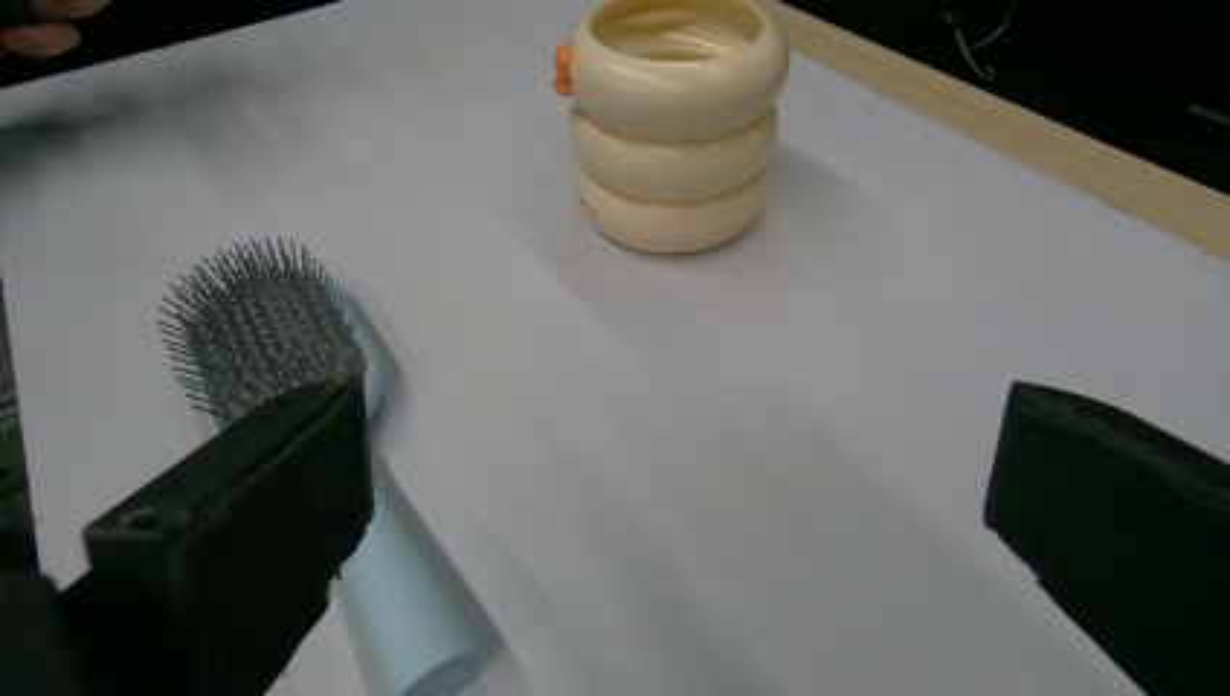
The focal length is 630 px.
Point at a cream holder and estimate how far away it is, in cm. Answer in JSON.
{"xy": [671, 65], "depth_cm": 25.6}
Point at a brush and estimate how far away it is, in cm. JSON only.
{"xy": [268, 332], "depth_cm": 26.3}
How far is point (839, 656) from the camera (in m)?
0.204
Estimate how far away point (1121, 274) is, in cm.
30.9
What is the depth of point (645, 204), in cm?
30.4
